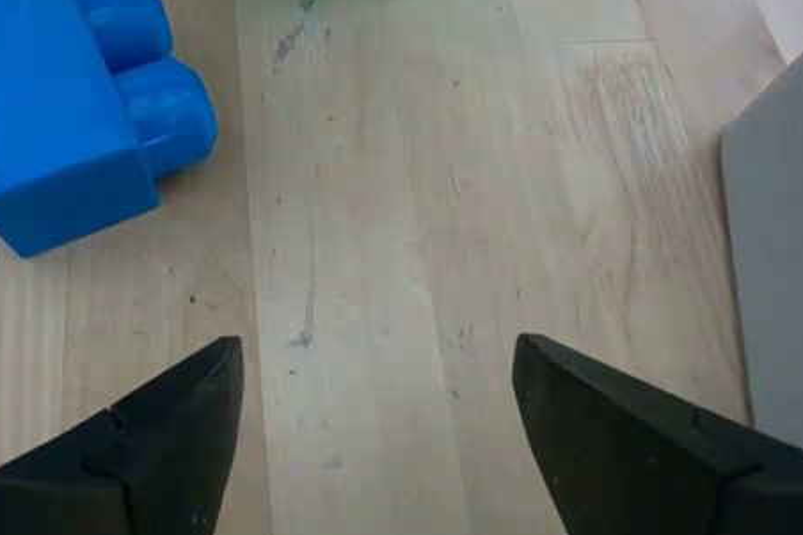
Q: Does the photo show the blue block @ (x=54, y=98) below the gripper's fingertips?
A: no
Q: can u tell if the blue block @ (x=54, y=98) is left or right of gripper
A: left
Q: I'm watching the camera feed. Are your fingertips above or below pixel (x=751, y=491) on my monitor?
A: above
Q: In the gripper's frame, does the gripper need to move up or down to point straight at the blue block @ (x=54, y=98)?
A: up
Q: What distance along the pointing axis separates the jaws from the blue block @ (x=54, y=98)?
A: 1.6 in
